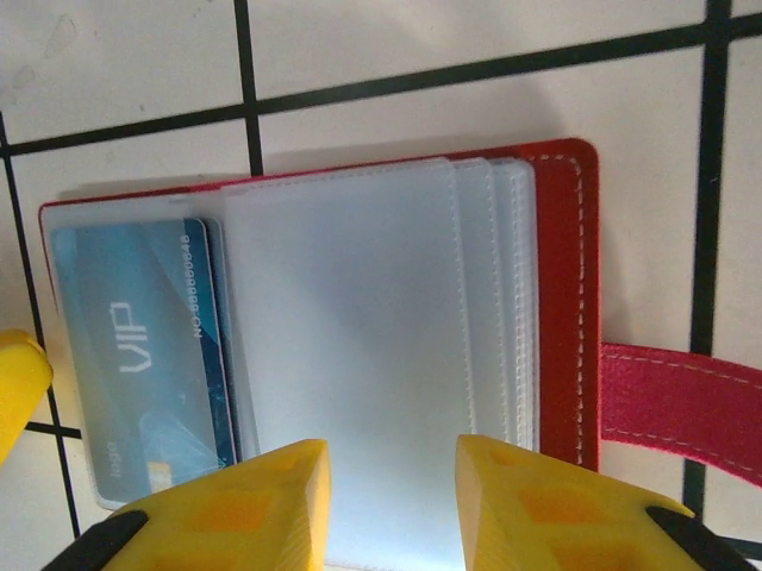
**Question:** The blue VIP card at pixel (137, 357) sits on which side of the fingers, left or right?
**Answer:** Left

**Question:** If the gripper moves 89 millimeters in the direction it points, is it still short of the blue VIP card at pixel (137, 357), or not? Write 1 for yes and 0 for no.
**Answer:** 0

